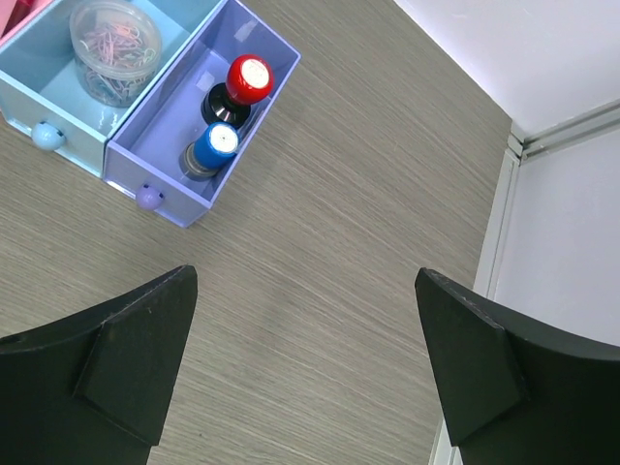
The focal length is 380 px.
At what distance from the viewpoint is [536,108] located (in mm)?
581

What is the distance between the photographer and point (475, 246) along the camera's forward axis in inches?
19.48

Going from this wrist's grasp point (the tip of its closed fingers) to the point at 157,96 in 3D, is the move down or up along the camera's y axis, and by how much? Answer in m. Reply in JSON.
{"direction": "up", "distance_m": 0.117}

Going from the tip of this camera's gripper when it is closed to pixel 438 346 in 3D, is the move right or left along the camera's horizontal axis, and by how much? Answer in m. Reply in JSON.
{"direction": "right", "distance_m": 0.045}

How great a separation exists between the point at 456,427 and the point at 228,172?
8.37 inches

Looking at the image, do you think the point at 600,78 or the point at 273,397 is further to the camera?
the point at 600,78

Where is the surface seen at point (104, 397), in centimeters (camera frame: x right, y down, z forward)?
(-4.7, 3.7, 8.5)

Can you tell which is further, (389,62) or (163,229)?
(389,62)

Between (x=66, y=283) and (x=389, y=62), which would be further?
(x=389, y=62)

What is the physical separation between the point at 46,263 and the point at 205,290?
0.116 m

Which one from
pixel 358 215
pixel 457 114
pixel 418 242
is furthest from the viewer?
pixel 457 114

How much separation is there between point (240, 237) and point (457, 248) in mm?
283

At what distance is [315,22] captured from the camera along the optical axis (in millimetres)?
439

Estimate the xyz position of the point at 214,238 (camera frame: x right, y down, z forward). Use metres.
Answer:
(-0.085, 0.006, 0.332)

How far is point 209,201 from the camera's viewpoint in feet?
0.855

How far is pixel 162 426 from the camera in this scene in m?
0.118

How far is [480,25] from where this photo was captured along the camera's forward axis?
507mm

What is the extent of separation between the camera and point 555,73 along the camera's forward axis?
0.523 m

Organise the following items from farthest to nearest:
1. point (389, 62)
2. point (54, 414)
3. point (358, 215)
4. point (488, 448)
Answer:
point (389, 62), point (358, 215), point (488, 448), point (54, 414)

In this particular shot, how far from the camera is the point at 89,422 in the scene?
80 mm

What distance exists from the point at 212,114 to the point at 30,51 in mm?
129

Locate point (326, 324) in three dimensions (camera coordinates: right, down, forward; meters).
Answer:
(0.015, 0.089, 0.368)

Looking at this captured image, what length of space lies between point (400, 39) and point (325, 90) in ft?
0.535

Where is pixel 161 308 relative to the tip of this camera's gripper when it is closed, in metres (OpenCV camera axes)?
(-0.043, 0.005, -0.034)

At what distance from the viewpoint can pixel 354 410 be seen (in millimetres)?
364

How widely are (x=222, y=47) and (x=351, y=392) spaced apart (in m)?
0.349

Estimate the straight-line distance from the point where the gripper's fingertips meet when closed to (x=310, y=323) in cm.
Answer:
22.2
